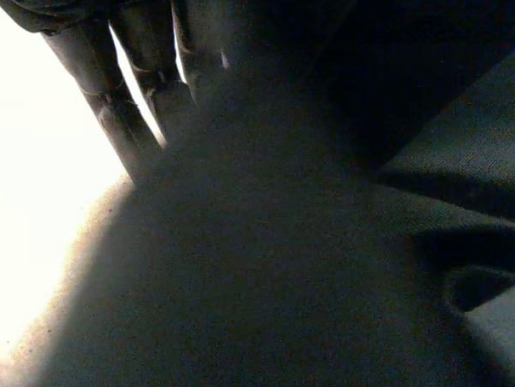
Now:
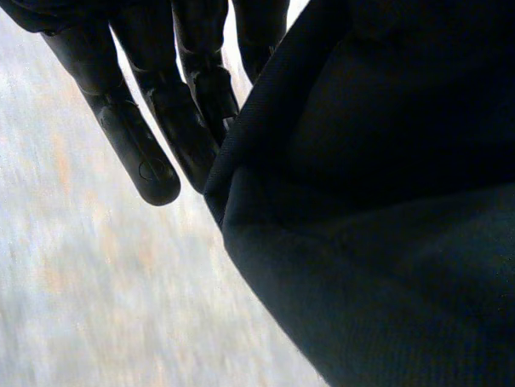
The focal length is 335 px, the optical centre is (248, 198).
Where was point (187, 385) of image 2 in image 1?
out of view
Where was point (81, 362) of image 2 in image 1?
out of view
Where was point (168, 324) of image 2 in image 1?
out of view
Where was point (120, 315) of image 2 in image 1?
out of view
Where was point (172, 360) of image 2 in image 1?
out of view
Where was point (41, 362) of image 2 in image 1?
out of view
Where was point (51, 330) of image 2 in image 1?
out of view
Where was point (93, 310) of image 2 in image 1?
out of view
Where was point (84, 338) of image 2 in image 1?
out of view
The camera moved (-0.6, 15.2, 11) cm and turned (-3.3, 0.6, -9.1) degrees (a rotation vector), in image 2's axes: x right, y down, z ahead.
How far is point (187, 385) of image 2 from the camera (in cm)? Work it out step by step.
In image 1: out of view, so can't triangulate
Depth by eye ≈ 55.0 cm
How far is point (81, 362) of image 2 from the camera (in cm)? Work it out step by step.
In image 1: out of view, so can't triangulate
Depth by eye ≈ 52.4 cm
